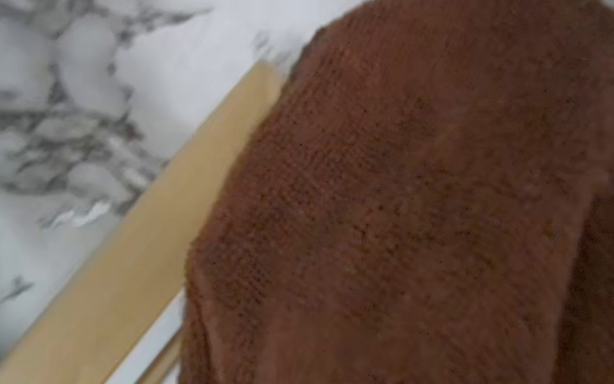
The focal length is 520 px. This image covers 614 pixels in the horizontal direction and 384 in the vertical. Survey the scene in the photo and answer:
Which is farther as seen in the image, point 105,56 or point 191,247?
point 105,56

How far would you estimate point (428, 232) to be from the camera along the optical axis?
0.082m

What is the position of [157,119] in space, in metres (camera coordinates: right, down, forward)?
(-0.036, -0.016, 0.133)

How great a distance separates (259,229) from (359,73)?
33 millimetres

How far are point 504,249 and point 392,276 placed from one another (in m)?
0.018

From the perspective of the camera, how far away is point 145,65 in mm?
136

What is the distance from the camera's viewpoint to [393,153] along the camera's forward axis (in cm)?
9.0

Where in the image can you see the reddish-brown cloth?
(468, 320)

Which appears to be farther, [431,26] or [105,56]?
[105,56]

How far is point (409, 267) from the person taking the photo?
0.265 feet

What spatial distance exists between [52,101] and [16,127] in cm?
1.0

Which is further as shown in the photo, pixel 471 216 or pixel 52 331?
pixel 52 331

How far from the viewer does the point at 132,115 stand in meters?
0.134

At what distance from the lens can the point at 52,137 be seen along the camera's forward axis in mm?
132

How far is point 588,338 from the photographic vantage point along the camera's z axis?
81mm

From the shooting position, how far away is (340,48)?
0.340ft

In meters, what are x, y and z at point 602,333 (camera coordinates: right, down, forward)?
(0.050, 0.022, 0.081)
